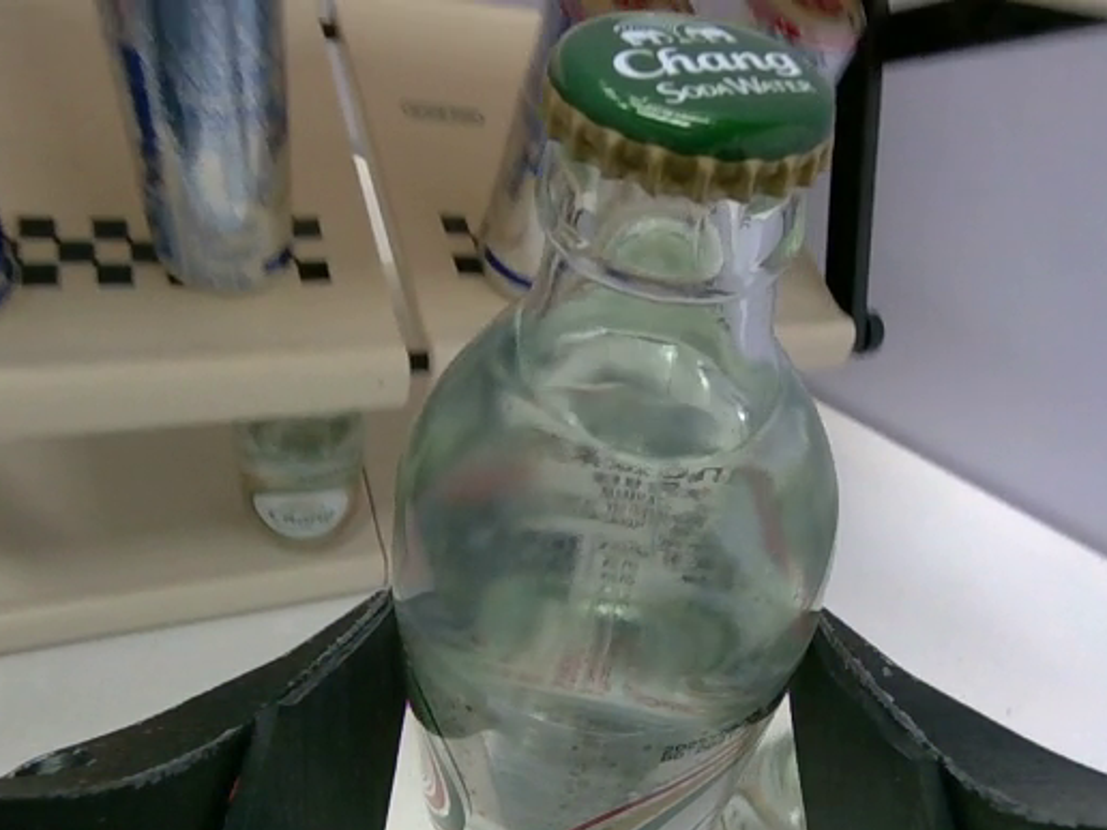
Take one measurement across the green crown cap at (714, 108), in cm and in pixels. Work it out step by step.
Real size ≈ 2.7 cm
Edge pixels: (549, 89), (831, 122)
Size in pixels = sqrt((831 - 549)^2 + (122 - 89)^2) = 284 px
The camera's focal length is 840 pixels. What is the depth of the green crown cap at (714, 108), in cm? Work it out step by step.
Depth = focal length * real size / size in pixels = 840 * 2.7 / 284 = 8.0 cm
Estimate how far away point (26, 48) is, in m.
0.352
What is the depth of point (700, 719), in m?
0.110
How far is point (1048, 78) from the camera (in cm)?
50.3
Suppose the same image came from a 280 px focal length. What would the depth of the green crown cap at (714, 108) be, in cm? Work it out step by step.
Depth = focal length * real size / size in pixels = 280 * 2.7 / 284 = 2.7 cm
